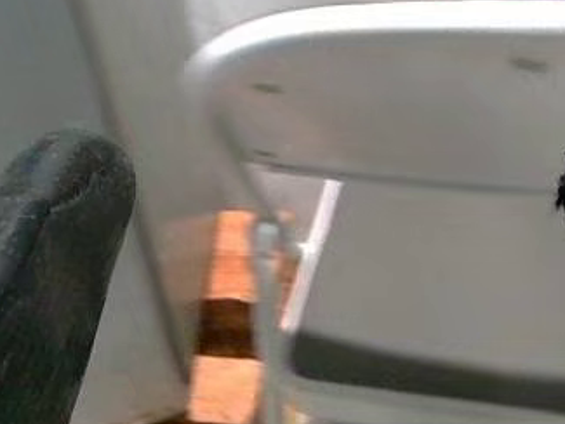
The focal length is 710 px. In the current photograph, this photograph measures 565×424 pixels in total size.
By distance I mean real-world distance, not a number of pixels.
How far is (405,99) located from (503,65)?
0.06 m

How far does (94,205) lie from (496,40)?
280 millimetres

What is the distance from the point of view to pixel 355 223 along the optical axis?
2.356 ft

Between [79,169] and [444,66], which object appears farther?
[444,66]

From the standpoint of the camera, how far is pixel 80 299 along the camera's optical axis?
84 millimetres

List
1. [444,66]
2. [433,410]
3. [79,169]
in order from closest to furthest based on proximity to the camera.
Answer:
1. [79,169]
2. [444,66]
3. [433,410]

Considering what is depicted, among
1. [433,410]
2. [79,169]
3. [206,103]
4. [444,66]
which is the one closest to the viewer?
[79,169]

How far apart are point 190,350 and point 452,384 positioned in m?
0.35

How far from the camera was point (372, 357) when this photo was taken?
601mm

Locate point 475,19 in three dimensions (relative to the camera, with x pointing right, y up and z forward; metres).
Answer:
(0.092, 0.091, 0.324)

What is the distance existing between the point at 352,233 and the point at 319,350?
139 mm

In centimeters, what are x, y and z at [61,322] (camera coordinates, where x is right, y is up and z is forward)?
(-2.4, -1.2, 7.8)

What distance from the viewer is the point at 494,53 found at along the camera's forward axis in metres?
0.33

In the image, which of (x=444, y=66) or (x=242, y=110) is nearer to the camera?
(x=444, y=66)

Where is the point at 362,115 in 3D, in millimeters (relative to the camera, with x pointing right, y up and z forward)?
(46, 56, 403)

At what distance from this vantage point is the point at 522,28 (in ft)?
1.04

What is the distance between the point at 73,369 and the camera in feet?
0.27

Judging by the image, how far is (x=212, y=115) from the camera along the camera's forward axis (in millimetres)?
436

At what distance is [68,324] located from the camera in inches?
3.17

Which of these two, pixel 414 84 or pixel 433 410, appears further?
pixel 433 410

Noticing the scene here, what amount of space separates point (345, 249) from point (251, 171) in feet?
0.71

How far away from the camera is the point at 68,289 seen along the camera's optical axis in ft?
0.26

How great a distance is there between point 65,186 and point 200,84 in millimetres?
335
